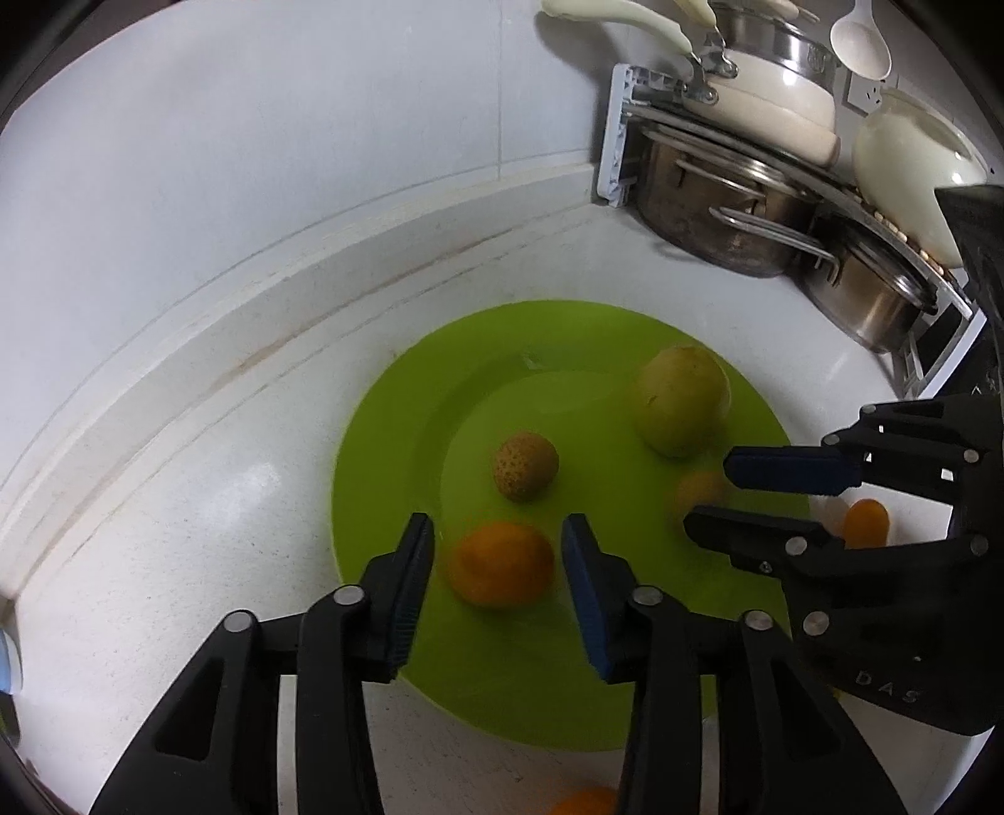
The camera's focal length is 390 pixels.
Q1. Camera's view: is leftward or rightward the way to push the small brownish fruit at pixel (524, 465) so it ends up touching the green apple?
A1. rightward

Q2. Trimming one side off the image so that the green apple is cut out, which side goes, the right or left?
A2. right

Q3. If the screen darkens row by row starting at the top, which of the small orange fruit at pixel (503, 564) or the green apple goes dark first?
A3. the green apple

